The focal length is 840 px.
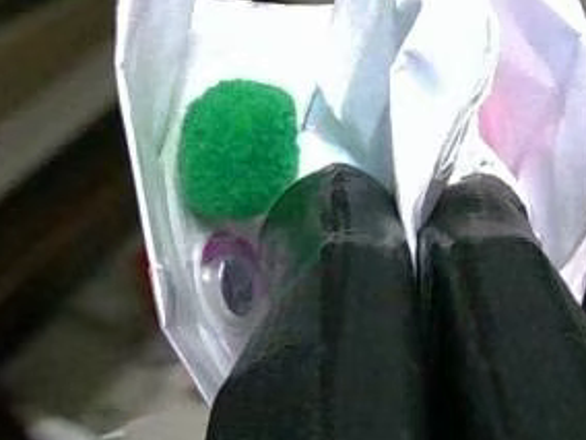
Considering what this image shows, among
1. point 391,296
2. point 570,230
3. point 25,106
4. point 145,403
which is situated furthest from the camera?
point 145,403

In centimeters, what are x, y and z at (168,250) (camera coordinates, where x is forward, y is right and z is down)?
(11.2, -1.6, 0.4)

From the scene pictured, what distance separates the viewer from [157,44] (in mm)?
113

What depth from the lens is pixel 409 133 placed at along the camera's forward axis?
0.297ft

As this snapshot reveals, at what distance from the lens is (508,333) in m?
0.065

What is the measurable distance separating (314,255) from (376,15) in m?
0.046

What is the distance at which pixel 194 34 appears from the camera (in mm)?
118

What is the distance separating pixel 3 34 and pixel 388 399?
16.34 inches

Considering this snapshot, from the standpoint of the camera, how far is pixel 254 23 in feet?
0.398

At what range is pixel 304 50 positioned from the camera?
0.120 meters

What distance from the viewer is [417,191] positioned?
8.7cm

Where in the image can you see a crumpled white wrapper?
[376,96]

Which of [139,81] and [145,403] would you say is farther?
[145,403]

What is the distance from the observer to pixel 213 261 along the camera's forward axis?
4.44 inches

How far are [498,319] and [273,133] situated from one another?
51 mm

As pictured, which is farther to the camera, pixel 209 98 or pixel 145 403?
pixel 145 403

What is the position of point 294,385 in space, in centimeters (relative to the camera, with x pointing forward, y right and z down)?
(6.2, 0.0, 1.2)
